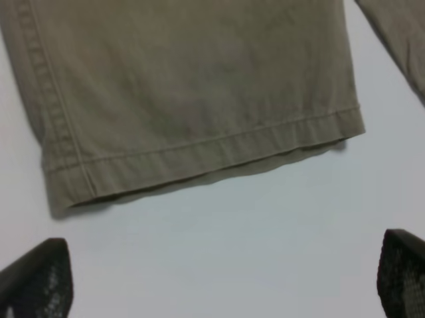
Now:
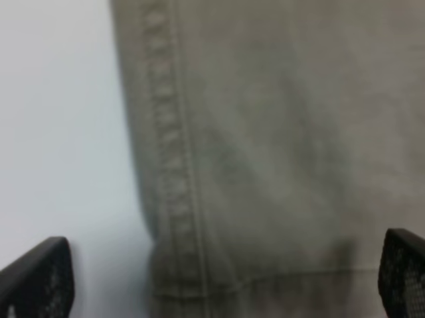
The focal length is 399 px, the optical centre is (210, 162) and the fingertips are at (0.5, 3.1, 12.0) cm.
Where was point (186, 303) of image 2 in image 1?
[70, 168]
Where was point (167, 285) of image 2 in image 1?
[56, 158]
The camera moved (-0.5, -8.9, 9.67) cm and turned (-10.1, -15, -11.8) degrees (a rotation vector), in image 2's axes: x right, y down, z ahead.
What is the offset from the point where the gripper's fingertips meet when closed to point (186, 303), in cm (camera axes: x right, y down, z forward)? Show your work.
Same point in image 1: (70, 168)
Lens distortion: small
Corrected for the turn = (70, 168) rotated by (10.1, 15, 11.8) degrees = (187, 81)
Shift in y = 81 - 303 = -222 px
Pixels from centre = 81 - 162 = -81 px
Depth = (focal length * move down - pixels from centre * move ahead) / shift = (399 * (-8.9) - (-81) * 9.67) / (-222) = (-3551.1 - (-783.27)) / (-222) = -2767.83 / (-222) = 12.5 cm
Right of the camera = (x - centre x) * depth / focal length = (186 - 210) * 12.5 / 399 = -0.8 cm
Down from the camera = (y - centre y) * depth / focal length = (303 - 162) * 12.5 / 399 = 4.4 cm
Offset = (right, down, depth) - fingertips = (-0.8, 4.4, 12.5) - (0.5, 3.1, 12.0) = (-1.3, 1.3, 0.5) cm
Between the fingers? maybe
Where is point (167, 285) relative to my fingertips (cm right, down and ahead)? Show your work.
Same point in image 1: (56, 158)
Lens distortion: small
Corrected for the turn = (56, 158) rotated by (10.1, 15, 11.8) degrees = (176, 69)
Shift in y = 69 - 285 = -216 px
Pixels from centre = 69 - 162 = -93 px
Depth = (focal length * move down - pixels from centre * move ahead) / shift = (399 * (-8.9) - (-93) * 9.67) / (-216) = (-3551.1 - (-899.31)) / (-216) = -2651.79 / (-216) = 12.3 cm
Right of the camera = (x - centre x) * depth / focal length = (167 - 210) * 12.3 / 399 = -1.3 cm
Down from the camera = (y - centre y) * depth / focal length = (285 - 162) * 12.3 / 399 = 3.8 cm
Offset = (right, down, depth) - fingertips = (-1.3, 3.8, 12.3) - (0.5, 3.1, 12.0) = (-1.8, 0.7, 0.3) cm
Between the fingers? yes
